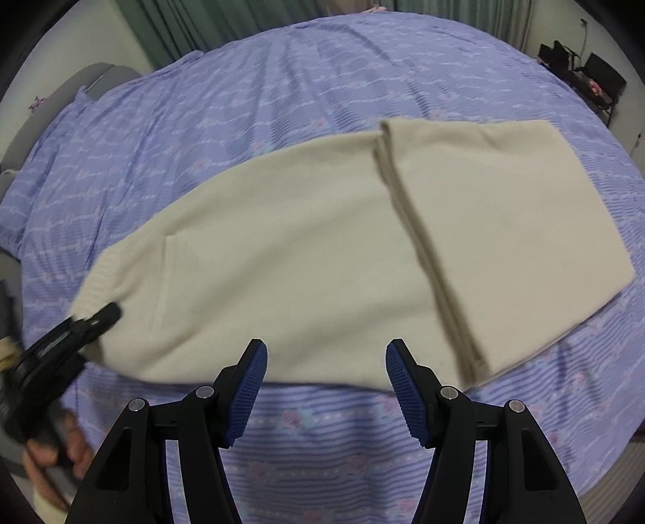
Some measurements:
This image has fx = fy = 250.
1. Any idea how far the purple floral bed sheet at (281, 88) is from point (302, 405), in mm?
439 millimeters
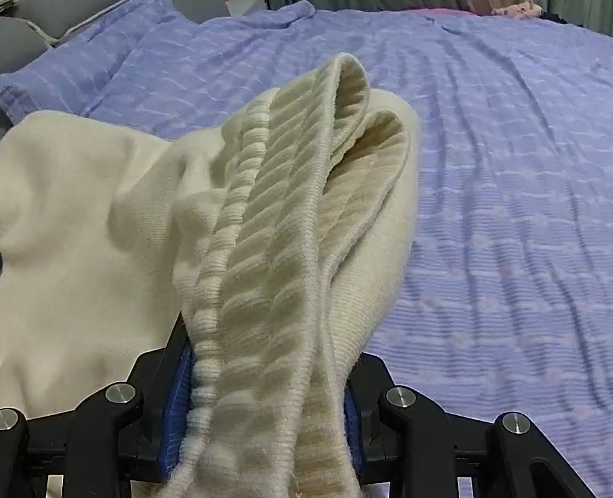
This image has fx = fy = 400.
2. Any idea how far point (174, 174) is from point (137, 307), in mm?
61 millimeters
